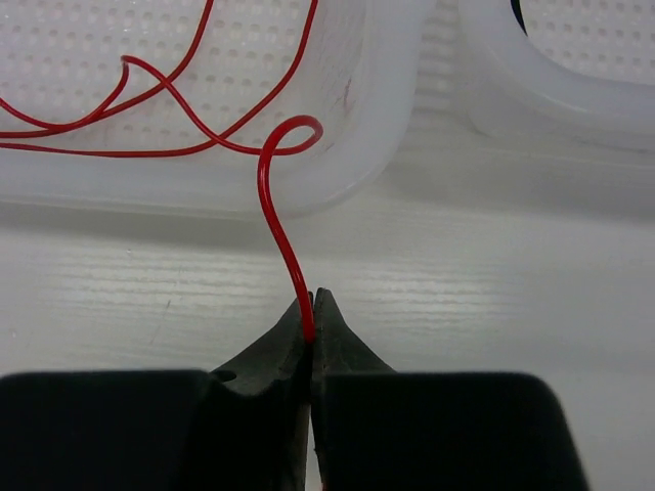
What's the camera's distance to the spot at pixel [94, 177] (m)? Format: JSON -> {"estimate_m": 0.106}
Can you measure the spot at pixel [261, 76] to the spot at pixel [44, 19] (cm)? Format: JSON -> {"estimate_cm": 11.8}
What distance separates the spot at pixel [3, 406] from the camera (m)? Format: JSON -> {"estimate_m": 0.033}
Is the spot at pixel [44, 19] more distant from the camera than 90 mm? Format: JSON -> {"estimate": true}
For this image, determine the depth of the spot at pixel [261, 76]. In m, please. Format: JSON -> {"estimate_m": 0.212}
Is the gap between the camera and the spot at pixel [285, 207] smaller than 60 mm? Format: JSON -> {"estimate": false}
